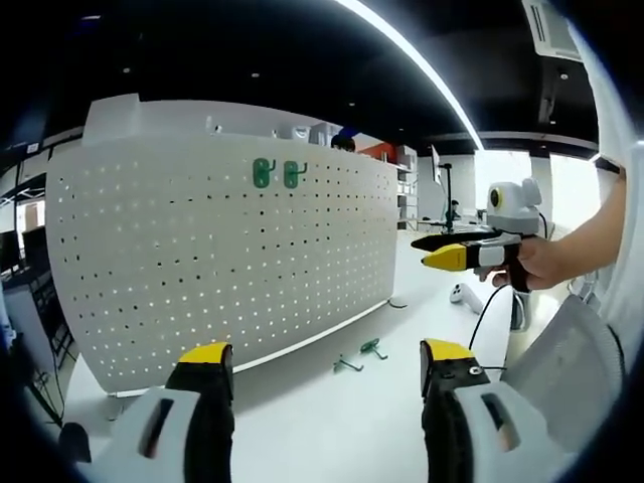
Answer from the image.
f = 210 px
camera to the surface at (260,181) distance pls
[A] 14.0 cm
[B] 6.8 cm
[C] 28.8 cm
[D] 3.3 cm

C

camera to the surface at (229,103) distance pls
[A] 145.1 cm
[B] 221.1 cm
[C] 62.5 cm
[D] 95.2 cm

B

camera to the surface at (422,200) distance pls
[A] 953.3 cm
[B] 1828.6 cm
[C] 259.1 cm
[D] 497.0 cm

D

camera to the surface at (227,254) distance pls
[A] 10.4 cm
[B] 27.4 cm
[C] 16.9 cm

B

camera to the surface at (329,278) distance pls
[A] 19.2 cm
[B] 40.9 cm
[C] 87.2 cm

B

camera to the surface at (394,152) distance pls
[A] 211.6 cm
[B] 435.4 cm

B

